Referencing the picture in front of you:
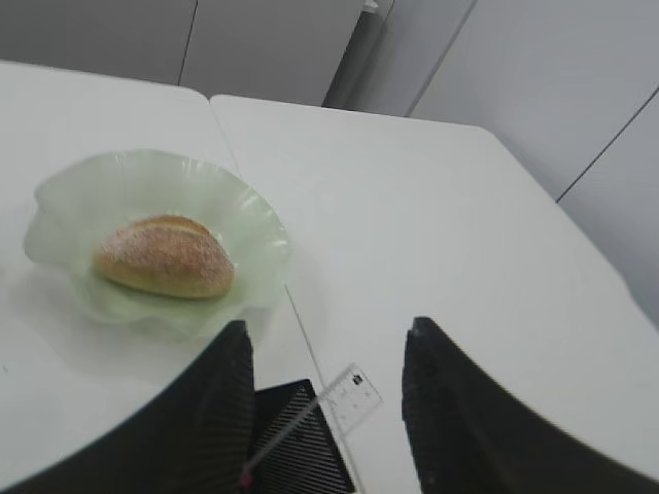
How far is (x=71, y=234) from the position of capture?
0.432 metres

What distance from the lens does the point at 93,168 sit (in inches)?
18.38

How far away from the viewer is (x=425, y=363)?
9.6cm

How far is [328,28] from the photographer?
4.445 ft

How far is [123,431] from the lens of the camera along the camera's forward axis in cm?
7.5

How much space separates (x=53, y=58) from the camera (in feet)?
3.674

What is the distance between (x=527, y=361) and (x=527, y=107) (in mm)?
637

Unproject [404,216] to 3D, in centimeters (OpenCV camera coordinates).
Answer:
(10.3, -1.5, 71.5)

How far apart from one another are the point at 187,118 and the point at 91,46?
627mm

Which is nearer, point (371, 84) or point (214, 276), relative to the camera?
point (214, 276)

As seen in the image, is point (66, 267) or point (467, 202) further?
point (467, 202)

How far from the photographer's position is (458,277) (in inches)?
26.11

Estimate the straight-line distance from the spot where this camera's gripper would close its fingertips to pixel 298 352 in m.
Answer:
0.360

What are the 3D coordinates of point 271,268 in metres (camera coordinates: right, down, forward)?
(-0.057, 0.039, 0.475)

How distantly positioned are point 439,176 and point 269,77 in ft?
2.406

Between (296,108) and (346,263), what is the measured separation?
1.115 ft

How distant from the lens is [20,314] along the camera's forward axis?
0.388m

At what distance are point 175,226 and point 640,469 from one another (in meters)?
0.547

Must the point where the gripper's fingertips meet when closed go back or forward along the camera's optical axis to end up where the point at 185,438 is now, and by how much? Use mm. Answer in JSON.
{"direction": "back", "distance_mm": 49}

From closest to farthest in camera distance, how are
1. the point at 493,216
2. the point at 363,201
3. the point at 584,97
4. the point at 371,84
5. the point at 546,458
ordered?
the point at 546,458 → the point at 363,201 → the point at 493,216 → the point at 584,97 → the point at 371,84

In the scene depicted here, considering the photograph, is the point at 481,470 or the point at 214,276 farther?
the point at 214,276

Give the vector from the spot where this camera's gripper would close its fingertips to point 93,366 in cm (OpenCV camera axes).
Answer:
(-17.7, 8.0, 26.1)

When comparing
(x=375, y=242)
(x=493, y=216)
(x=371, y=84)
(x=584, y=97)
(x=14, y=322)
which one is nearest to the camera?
(x=14, y=322)

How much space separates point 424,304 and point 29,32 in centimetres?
100.4

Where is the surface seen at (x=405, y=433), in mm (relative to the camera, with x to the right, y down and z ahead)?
(66, 186, 456)

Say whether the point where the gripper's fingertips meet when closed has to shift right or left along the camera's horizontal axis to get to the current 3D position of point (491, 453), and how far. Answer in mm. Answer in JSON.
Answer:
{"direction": "right", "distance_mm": 22}

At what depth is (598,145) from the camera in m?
0.936
